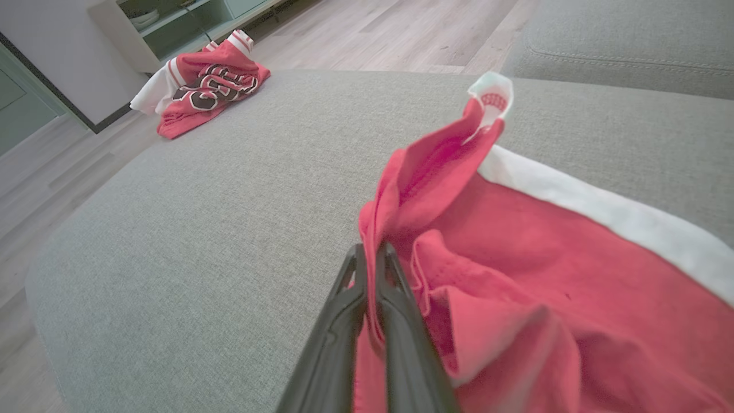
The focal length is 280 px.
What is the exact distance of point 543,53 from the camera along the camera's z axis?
380 millimetres

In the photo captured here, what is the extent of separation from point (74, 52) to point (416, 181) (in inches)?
90.79

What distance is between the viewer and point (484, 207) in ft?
0.538

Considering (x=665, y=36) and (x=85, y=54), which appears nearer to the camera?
(x=665, y=36)

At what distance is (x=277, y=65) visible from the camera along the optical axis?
1.526m

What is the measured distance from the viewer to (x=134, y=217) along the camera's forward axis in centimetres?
30.0

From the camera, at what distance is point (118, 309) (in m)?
0.231

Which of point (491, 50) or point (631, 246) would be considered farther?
point (491, 50)

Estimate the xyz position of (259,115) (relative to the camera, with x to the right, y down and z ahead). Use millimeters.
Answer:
(-138, -147, 361)

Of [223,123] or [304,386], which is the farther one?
[223,123]

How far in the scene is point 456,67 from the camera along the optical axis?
3.469 feet

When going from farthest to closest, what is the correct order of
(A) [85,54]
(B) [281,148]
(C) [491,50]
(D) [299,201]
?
(A) [85,54] > (C) [491,50] > (B) [281,148] > (D) [299,201]

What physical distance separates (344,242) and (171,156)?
0.310 m

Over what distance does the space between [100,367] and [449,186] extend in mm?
287

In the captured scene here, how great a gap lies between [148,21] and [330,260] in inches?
82.60

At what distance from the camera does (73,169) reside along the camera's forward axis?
4.686ft

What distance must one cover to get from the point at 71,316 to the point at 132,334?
0.103m

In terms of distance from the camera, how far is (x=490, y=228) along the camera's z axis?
157 millimetres

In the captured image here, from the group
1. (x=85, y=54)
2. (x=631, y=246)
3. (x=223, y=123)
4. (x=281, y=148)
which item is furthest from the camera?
(x=85, y=54)

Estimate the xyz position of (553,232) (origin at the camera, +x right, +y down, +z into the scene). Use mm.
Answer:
(101, 1, 152)

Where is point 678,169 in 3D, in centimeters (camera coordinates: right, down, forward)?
(19.2, -3.7, 16.5)

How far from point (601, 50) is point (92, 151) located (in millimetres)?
2171

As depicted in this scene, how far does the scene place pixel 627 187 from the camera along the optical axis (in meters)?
0.165
